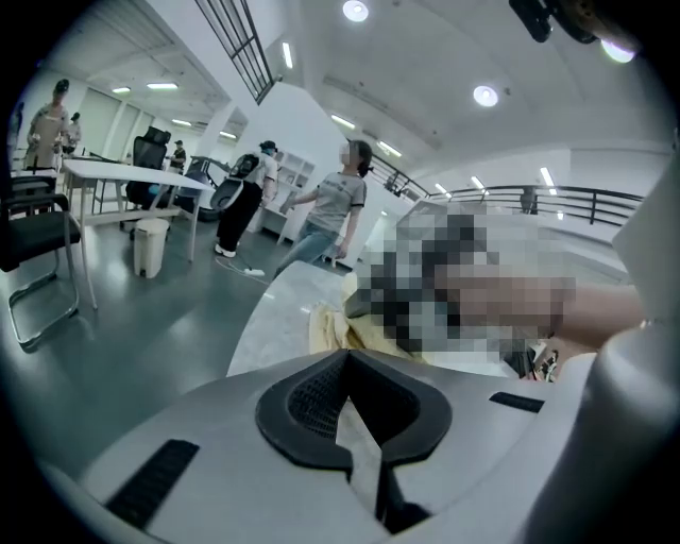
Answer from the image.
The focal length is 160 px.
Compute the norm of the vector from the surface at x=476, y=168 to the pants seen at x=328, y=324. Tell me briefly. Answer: Best guess: 7.32 m.
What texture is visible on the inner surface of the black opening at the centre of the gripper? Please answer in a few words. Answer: A mesh-like, dimpled texture
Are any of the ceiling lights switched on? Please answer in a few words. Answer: Yes, several are lit.
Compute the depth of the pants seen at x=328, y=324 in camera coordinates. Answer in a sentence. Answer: It's 0.26 m away.
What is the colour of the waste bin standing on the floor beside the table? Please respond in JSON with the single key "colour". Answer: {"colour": "white"}
